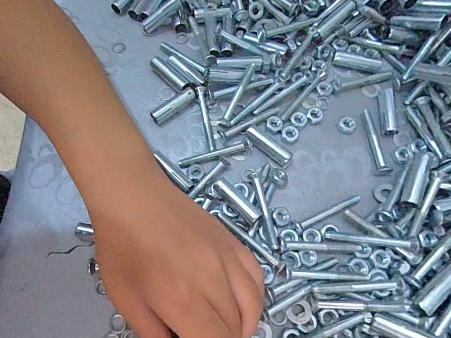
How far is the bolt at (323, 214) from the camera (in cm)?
21.8
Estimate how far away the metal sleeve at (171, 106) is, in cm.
24.5
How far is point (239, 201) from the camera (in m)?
0.21
